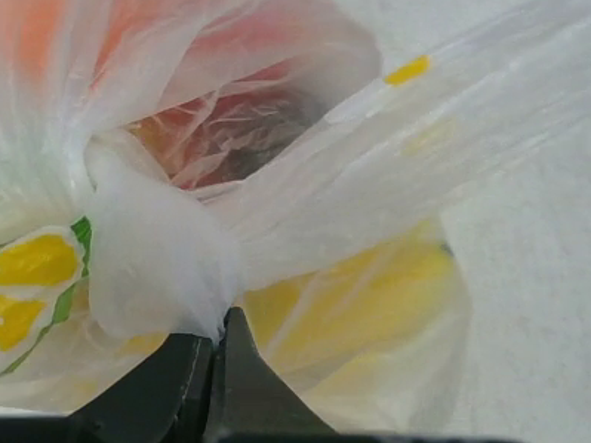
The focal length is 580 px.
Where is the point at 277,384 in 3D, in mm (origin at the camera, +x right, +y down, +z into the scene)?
(-3, 26, 91)

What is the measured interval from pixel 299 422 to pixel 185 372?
0.03m

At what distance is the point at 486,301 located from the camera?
0.38 meters

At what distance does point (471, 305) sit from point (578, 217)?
95 mm

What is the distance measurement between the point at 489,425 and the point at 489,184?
0.503 feet

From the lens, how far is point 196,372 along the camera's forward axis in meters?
0.10

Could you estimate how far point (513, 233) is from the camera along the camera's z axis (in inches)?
15.06

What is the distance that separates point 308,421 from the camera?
7.7 cm

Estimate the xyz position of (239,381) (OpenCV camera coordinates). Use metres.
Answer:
(-0.009, 0.025, 0.091)

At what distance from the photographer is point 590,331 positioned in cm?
39.9

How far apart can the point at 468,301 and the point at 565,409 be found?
10.4 cm

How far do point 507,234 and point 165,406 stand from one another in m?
0.34

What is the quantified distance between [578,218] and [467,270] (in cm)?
8.6

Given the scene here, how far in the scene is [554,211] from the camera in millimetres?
391

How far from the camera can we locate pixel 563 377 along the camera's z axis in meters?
0.39

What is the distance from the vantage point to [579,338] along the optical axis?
39.6 centimetres

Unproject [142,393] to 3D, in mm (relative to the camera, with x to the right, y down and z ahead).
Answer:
(-23, 26, 85)

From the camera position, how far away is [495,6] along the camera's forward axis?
0.38m
